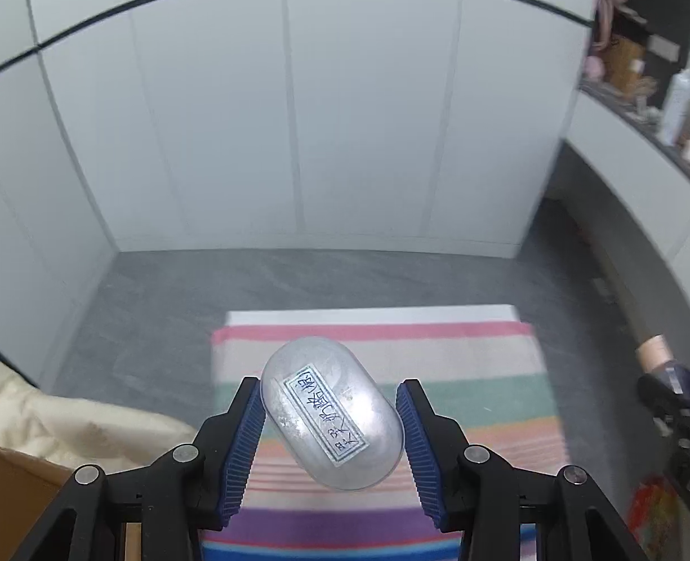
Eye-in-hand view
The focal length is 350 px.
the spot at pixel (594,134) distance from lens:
78.1 cm.
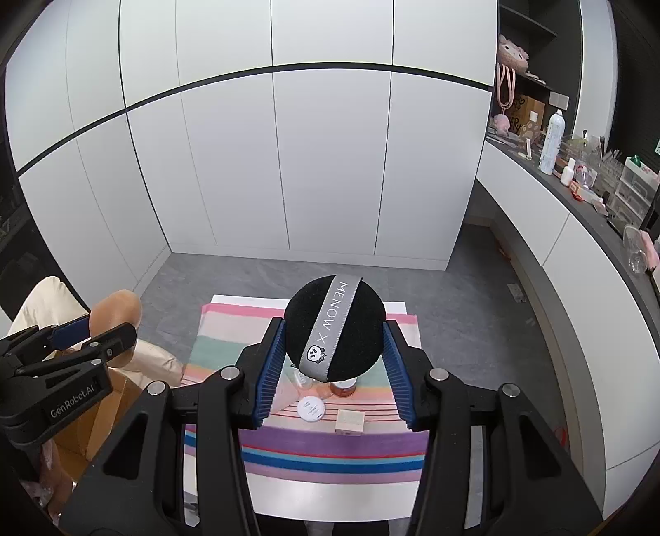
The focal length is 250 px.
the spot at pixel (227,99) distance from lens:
87.8 cm.
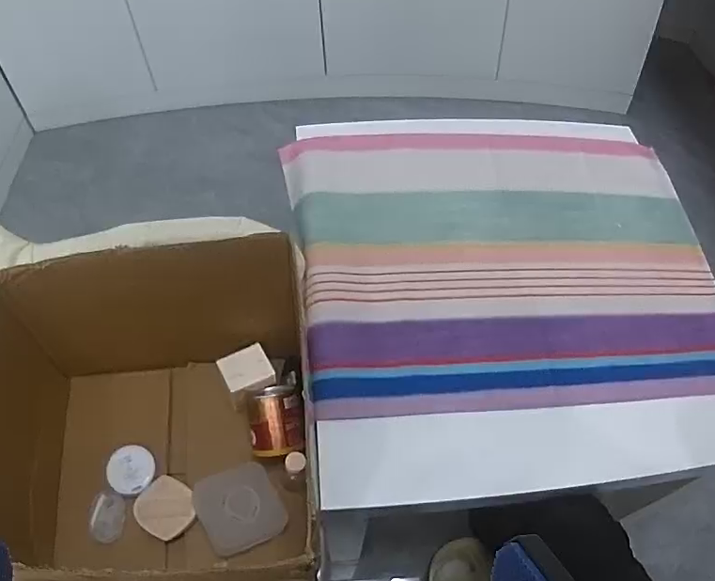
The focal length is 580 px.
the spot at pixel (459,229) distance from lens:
72.7 cm.
